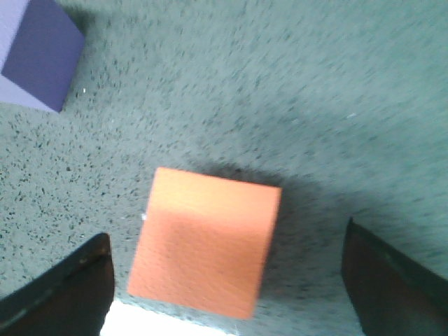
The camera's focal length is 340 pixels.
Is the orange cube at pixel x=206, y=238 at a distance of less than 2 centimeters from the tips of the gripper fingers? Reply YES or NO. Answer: NO
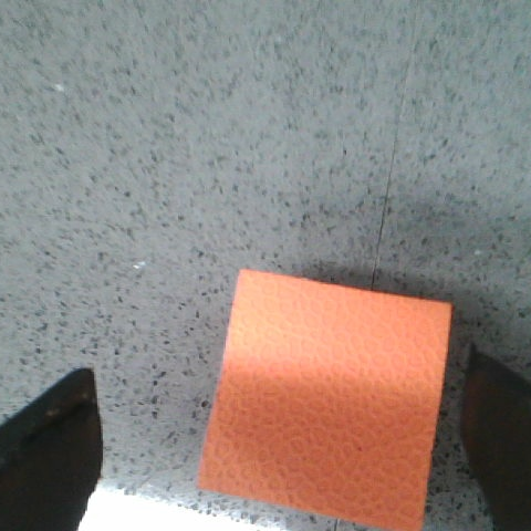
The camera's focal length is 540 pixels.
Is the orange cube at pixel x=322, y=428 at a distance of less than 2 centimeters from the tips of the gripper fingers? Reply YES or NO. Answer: NO
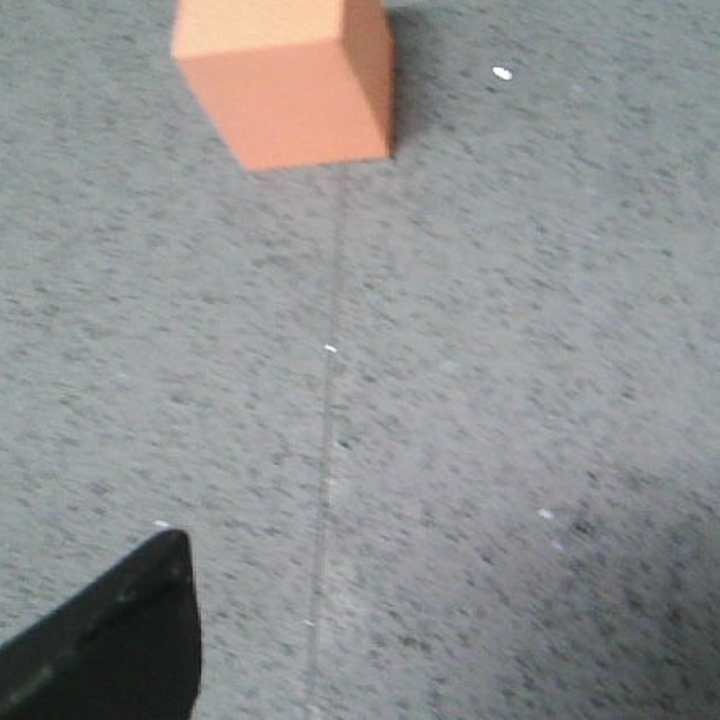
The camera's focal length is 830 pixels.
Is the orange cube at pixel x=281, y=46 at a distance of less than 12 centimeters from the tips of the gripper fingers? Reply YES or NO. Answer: NO
